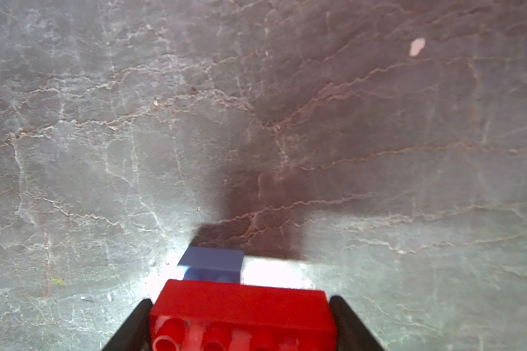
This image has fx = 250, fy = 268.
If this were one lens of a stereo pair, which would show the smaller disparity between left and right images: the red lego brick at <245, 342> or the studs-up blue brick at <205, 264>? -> the studs-up blue brick
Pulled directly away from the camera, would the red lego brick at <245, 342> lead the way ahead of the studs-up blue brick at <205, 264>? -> no
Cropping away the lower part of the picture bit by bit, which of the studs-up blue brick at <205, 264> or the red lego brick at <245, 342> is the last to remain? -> the studs-up blue brick
